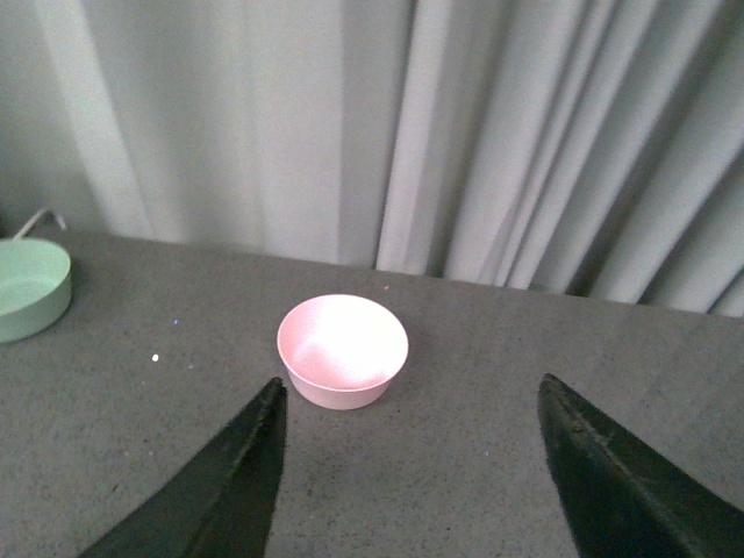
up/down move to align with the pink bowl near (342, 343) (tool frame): down by 22.6 centimetres
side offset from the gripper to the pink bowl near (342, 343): left by 4.0 centimetres
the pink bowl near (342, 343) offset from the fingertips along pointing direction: 31.2 centimetres
